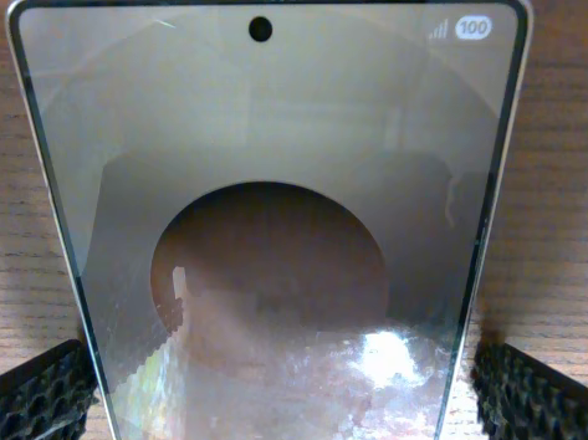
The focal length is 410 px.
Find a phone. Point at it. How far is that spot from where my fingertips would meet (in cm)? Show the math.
Where the fingertips would meet: pixel (284, 365), depth ~ 9.5 cm
Phone: pixel (274, 133), depth ~ 6.8 cm
Forward = object depth - fingertip depth = 6.8 - 9.5 = -2.7 cm
Right of the fingertips ~ -0.2 cm
Down from the fingertips ~ -4.9 cm
Total distance = sqrt(forward**2 + right**2 + down**2) = sqrt((-2.7)**2 + (-0.2)**2 + (-4.9)**2) = 5.6 cm
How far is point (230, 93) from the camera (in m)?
0.065
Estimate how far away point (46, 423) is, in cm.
8.2
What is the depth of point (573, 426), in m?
0.068
